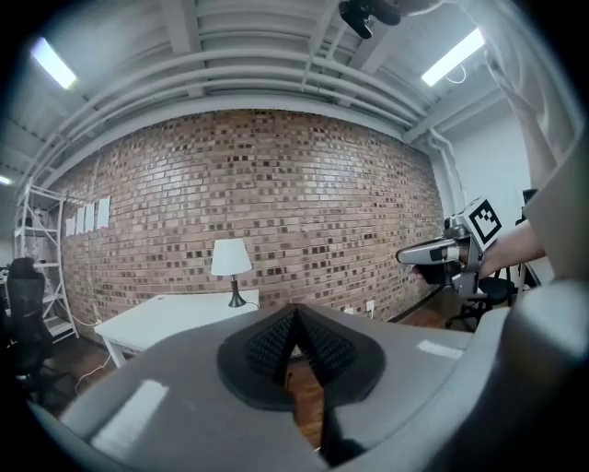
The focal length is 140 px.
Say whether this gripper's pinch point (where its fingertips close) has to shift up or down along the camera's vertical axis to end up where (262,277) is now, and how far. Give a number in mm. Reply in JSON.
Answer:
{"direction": "down", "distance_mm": 256}

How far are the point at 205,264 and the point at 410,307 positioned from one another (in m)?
2.294

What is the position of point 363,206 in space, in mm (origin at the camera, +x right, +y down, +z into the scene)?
(672, -276, 1236)

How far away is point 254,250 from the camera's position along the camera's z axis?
980mm

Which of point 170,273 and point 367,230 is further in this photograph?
point 367,230

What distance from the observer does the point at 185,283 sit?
842 mm

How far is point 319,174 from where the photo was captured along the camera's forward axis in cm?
114.6

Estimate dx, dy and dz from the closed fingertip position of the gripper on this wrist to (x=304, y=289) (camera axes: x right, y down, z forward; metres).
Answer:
(0.073, 0.365, 0.937)

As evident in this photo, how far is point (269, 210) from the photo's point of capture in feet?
3.359

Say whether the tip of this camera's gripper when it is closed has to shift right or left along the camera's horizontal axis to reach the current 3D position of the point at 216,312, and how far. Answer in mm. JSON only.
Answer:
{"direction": "left", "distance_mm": 401}

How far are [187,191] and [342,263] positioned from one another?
1.384 metres

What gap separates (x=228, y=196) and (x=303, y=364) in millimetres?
1537

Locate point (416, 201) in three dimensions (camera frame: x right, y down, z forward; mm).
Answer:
(1652, -462, 1489)

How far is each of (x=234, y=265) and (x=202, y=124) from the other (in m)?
1.316

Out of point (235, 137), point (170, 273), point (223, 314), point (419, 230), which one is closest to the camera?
point (223, 314)

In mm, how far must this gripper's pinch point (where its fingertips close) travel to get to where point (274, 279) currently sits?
942

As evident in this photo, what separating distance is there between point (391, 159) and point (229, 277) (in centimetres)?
218.6

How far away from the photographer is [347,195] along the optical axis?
1199mm

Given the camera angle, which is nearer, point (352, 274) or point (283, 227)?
point (283, 227)

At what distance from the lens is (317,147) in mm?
1163

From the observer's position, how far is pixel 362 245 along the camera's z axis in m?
1.201

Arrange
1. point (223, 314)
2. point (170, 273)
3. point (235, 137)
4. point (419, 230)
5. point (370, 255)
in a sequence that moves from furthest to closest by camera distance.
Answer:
point (419, 230)
point (370, 255)
point (235, 137)
point (170, 273)
point (223, 314)

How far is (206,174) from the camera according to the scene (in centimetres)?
92.7

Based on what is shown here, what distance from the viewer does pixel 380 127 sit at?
1429 mm

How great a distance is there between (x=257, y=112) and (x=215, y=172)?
0.744m

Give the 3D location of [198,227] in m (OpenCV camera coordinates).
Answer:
(-0.693, -0.061, 0.895)

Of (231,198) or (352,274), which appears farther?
(352,274)
